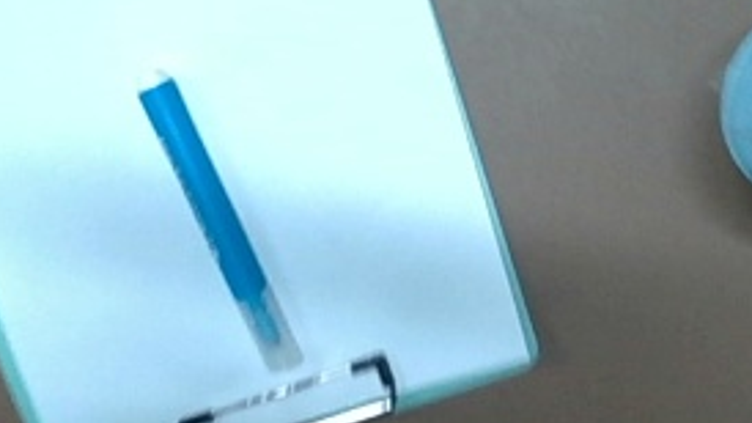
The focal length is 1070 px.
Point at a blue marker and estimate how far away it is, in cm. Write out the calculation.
Pixel: (166, 108)
Edge pixels: (151, 77), (286, 365)
Apparent size = sqrt((286 - 151)^2 + (365 - 77)^2) = 318 px
Real size: about 13.1 cm
Depth = focal length * real size / apparent size = 1070 * 13.1 / 318 = 44.1 cm
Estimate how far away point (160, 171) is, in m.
0.438
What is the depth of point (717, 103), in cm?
42.5
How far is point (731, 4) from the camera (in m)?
0.416
